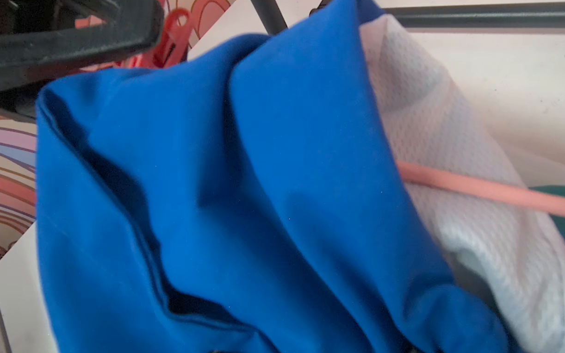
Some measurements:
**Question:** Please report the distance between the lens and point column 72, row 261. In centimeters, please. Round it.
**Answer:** Estimated at 11 cm.

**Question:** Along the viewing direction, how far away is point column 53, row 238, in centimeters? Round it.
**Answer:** Approximately 11 cm.

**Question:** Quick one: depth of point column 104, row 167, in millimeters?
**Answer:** Roughly 113 mm.

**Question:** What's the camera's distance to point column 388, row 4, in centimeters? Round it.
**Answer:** About 41 cm.

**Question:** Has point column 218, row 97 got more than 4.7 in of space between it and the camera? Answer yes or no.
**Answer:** No

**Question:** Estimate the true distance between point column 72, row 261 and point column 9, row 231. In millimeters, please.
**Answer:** Around 588 mm.

